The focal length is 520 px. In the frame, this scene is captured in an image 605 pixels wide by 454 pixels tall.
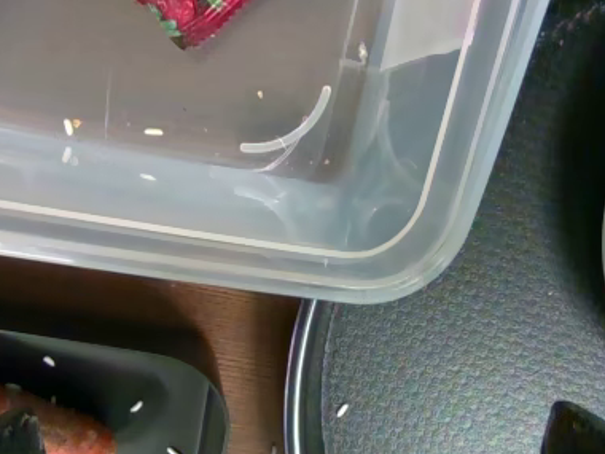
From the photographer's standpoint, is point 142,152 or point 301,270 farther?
point 142,152

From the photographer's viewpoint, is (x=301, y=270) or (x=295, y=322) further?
(x=295, y=322)

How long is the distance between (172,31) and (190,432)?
15.4 centimetres

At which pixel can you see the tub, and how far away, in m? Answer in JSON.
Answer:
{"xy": [424, 233], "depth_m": 0.100}

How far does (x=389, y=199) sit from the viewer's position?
117 millimetres

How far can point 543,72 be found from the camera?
195 millimetres

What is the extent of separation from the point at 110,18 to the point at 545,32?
155 mm

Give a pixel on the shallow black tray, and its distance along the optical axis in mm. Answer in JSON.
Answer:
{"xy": [177, 424], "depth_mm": 209}

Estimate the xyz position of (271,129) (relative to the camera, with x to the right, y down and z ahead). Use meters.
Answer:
(-0.011, -0.035, 0.191)

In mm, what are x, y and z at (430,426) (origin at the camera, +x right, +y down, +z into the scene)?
(55, 85, 217)

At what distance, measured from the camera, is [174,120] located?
188mm

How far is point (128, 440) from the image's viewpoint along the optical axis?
0.21 meters

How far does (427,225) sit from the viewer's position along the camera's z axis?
0.10 metres

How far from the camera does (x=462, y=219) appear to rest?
96mm

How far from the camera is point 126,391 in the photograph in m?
0.20

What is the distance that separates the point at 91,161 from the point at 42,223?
0.314 ft

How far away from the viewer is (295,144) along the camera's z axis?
192mm

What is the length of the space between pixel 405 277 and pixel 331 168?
0.10m

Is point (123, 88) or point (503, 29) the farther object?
point (123, 88)
